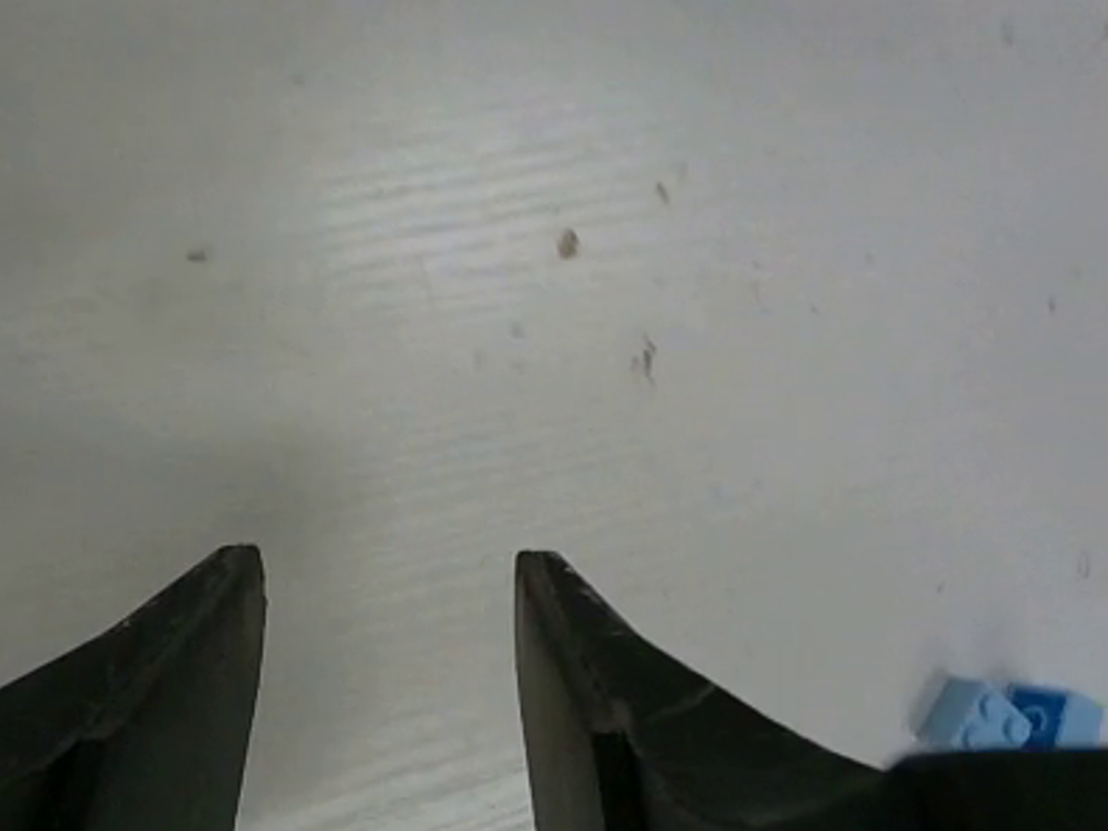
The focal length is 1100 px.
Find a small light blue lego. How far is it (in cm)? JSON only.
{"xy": [972, 717], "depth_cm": 22.3}
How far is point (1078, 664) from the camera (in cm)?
24.4
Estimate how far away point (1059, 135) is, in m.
0.256
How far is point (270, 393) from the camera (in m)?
0.189
